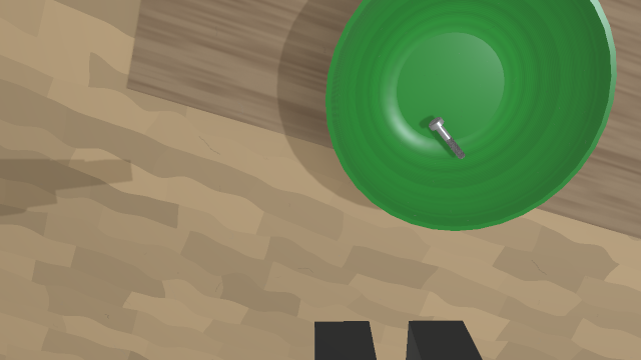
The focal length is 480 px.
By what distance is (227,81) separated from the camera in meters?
0.304

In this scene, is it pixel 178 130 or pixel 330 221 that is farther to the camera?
pixel 330 221

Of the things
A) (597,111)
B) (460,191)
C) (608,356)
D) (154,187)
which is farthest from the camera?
(608,356)

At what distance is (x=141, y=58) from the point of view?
29.9 cm

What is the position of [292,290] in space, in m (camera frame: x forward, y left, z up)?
(0.359, 0.021, -0.083)

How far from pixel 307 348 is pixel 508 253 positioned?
170 millimetres

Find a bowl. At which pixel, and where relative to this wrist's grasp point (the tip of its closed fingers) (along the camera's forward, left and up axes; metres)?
(486,96), offset (0.181, -0.089, 0.095)

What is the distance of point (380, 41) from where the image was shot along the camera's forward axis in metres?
0.283

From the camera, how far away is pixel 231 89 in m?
0.306

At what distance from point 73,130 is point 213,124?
0.092 meters

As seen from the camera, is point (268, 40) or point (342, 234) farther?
point (342, 234)

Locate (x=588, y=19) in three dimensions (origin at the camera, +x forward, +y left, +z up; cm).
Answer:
(25.7, -14.4, 8.6)

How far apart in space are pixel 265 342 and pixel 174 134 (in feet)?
0.580

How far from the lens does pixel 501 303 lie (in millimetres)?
366

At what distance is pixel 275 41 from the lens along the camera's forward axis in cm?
29.6

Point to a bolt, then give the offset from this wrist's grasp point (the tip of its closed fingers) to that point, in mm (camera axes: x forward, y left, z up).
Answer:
[446, 136], offset (180, -63, 69)

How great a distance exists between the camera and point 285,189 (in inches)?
13.05

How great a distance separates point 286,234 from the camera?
343 millimetres
